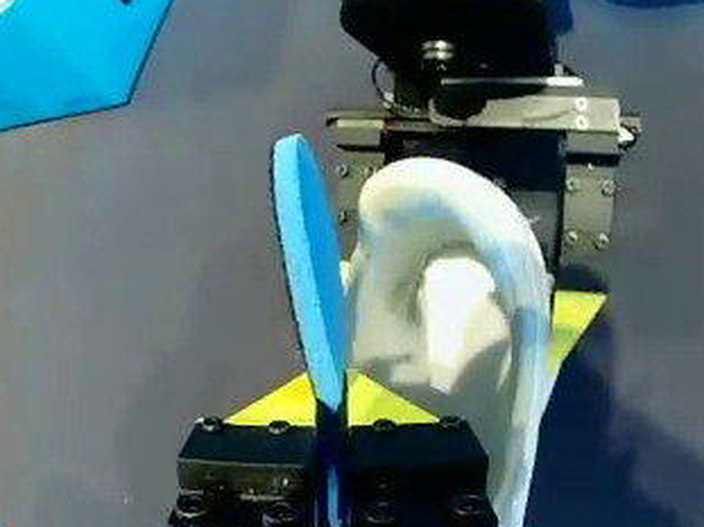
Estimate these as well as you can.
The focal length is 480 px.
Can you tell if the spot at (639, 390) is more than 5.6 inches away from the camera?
yes

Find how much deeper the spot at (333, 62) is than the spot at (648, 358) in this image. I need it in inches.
Roughly 4.2 inches farther from the camera.

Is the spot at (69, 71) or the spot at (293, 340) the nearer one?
The spot at (293, 340) is nearer.

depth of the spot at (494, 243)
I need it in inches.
It's about 4.7 inches away.

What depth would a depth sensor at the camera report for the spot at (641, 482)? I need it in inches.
Estimated at 7.0 inches.

